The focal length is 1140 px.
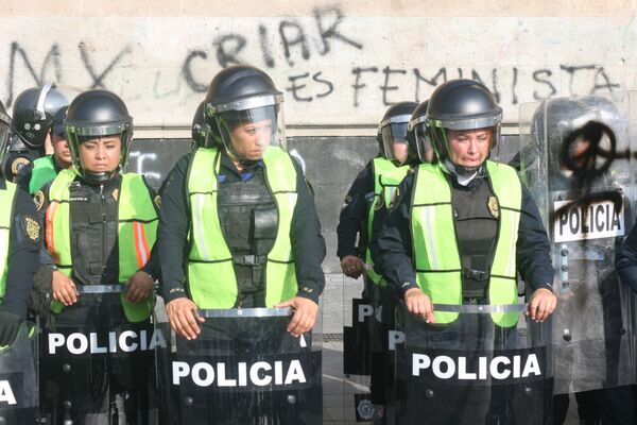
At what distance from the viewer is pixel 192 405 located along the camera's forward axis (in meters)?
4.22

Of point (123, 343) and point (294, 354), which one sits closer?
point (294, 354)

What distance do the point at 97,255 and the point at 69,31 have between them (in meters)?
7.27

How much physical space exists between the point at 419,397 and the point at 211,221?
1090 mm

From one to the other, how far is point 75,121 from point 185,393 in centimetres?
168

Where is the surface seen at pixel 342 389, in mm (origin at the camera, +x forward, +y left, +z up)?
(7594, -159, -1178)

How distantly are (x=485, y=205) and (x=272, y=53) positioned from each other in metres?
7.87

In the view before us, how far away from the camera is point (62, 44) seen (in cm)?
1210

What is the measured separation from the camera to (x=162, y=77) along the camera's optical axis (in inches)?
481

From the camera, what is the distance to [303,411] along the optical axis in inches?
167

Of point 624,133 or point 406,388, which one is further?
point 624,133

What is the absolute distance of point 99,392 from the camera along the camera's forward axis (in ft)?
16.8

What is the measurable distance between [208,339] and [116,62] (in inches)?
330

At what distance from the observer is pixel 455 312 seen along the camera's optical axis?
433 centimetres

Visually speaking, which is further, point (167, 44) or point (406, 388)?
point (167, 44)

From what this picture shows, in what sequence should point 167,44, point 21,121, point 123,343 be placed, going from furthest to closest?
point 167,44 > point 21,121 > point 123,343

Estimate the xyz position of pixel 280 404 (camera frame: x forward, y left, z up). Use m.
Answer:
(4.21, 0.14, -0.71)

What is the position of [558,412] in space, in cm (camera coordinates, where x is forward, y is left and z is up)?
(616, -130, -108)

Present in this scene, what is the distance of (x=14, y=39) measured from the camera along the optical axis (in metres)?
12.0

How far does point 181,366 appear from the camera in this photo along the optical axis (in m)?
4.24

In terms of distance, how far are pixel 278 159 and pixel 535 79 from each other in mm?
8292

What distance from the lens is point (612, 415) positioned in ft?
18.9

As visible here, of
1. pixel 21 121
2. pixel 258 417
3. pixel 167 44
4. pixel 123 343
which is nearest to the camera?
pixel 258 417
